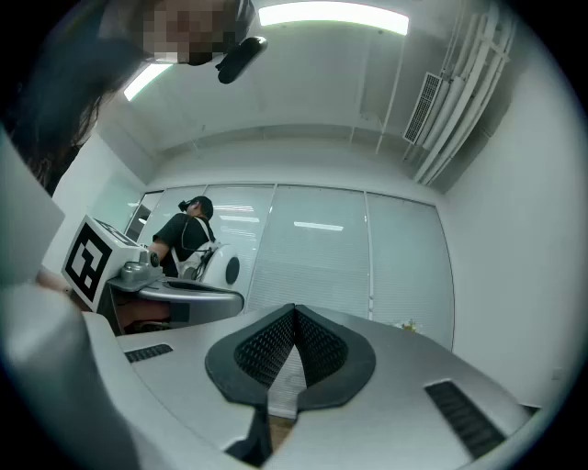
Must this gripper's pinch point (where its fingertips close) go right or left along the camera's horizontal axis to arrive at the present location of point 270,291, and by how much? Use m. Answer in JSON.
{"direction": "left", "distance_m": 0.197}

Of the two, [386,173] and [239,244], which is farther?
[386,173]

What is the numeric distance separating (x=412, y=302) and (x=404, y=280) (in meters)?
0.22

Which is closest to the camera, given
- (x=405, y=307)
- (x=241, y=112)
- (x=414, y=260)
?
(x=405, y=307)

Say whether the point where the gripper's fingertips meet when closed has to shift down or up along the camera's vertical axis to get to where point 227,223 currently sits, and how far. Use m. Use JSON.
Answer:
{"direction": "up", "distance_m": 0.182}

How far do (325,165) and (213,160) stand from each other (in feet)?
6.19

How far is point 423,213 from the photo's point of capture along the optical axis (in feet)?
4.44

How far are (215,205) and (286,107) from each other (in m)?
1.67

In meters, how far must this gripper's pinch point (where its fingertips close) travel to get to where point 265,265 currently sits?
1.18

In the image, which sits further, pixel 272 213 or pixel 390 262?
pixel 272 213

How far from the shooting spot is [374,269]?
1.14 m

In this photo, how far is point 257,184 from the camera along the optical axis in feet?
5.49

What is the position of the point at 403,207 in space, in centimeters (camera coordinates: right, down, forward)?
(132.2, -34.0, 140.7)

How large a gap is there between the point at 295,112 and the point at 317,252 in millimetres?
1956

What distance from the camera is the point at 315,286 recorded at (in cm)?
113.1

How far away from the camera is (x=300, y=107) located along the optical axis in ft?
5.03

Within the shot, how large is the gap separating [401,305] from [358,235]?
77.2 cm

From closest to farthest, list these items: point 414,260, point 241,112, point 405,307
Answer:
point 405,307
point 414,260
point 241,112

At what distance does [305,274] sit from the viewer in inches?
46.59

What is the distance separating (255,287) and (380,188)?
5.922 feet

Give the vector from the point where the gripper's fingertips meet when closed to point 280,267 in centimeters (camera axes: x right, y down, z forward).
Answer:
(-11.5, 23.9, 111.3)

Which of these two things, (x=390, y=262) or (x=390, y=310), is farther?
(x=390, y=262)

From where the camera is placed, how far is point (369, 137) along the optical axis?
185.2 centimetres

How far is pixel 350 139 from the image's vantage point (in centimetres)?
178.0

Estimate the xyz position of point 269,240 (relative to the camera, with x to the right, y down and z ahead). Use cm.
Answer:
(-24.1, 5.8, 133.6)

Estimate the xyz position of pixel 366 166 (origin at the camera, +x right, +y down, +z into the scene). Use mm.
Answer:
(1008, -964, 1709)

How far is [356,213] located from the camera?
141.0 centimetres
